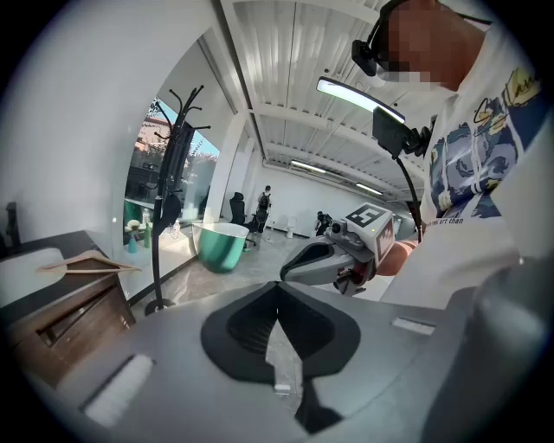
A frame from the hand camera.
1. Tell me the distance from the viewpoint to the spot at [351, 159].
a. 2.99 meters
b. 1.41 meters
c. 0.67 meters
a. 2.99 meters
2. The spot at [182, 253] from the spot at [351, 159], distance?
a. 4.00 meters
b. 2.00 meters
a. 4.00 meters
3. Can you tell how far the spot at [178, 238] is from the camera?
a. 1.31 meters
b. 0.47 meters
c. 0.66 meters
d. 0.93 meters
a. 1.31 meters
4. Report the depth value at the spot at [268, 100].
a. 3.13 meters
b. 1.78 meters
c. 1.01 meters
b. 1.78 meters
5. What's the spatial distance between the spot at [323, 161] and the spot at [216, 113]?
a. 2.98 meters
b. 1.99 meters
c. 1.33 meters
a. 2.98 meters
